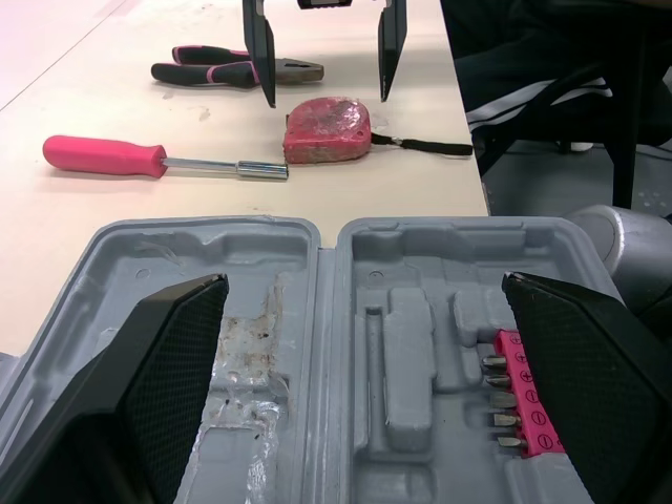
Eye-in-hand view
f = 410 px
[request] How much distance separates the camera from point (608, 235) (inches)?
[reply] Estimated at 11.5 inches.
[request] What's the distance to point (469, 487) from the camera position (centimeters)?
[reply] The camera is 13.6 centimeters from point (469, 487).
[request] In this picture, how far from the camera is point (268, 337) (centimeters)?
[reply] Estimated at 18.0 centimeters.
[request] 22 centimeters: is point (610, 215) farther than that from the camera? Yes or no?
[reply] yes
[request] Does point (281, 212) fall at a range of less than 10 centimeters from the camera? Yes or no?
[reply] no
